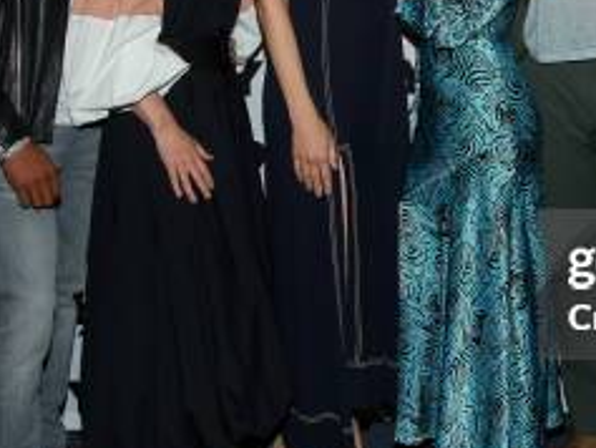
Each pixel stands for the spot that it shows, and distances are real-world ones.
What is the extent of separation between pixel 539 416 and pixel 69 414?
1.65m

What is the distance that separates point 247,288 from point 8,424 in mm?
617

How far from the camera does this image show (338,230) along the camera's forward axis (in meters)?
2.93

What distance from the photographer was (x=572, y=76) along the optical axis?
290cm

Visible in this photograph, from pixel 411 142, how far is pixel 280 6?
54cm

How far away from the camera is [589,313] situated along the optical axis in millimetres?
3160

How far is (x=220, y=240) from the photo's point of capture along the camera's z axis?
109 inches

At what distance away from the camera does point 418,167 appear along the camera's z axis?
293 centimetres

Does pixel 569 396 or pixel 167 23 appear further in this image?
pixel 569 396

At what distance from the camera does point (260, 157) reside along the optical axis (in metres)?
2.96

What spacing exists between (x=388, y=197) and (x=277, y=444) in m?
0.76

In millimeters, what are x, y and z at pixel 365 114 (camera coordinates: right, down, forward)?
(171, -276, 2940)

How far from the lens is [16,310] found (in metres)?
2.75

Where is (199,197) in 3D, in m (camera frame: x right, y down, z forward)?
(-0.22, -0.06, 2.73)

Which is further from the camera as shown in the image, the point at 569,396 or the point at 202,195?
the point at 569,396

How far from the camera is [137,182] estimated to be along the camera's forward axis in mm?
2731

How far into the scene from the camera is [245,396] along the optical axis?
2791 mm

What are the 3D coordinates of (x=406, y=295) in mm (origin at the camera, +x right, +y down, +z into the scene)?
(272, 178, 2947)

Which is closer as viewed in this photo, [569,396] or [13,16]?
[13,16]

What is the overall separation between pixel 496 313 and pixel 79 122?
1.09 meters

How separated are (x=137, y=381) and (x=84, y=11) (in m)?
0.86
